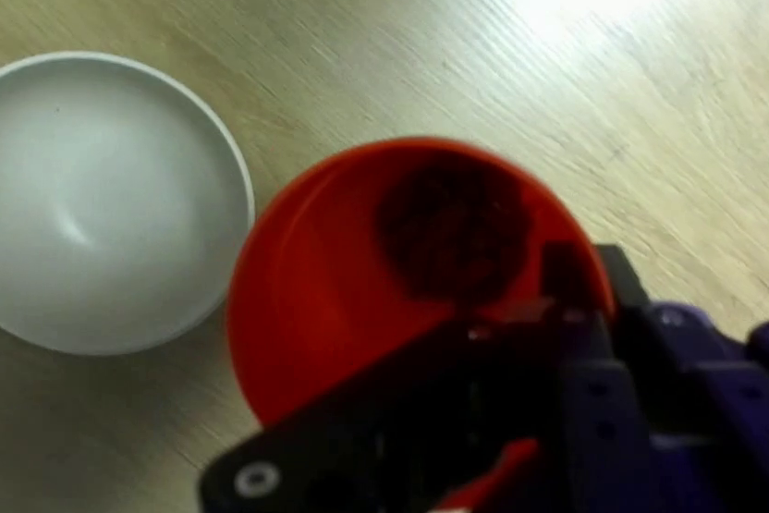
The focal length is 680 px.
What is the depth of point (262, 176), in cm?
39.3
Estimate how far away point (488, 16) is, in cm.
39.2
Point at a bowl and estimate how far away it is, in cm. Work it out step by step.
Location: (86, 189)
Opposite edges: (30, 342), (136, 62)
Span in the image = √((136 − 30)² + (342 − 62)²) = 299 px
Physical span ≈ 14.9 cm
Distance = focal length × physical span / span in the image = 680 × 14.9 / 299 = 33.9 cm
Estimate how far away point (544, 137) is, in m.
0.411
